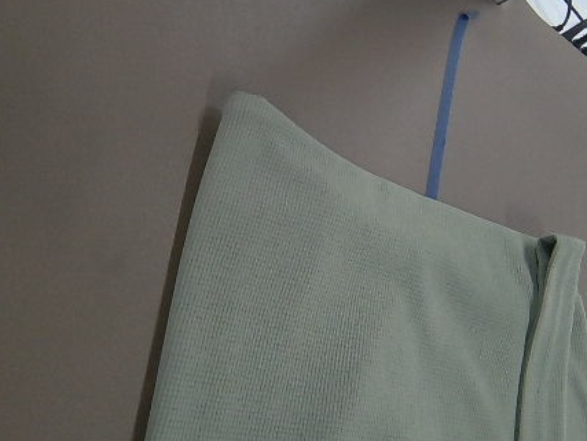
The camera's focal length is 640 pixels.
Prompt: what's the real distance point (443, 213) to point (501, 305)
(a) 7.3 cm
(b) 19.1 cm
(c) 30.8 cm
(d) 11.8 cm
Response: a

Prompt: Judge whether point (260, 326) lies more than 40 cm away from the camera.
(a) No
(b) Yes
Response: a

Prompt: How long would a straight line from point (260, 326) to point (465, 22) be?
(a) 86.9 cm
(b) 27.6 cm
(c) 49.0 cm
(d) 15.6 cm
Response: b

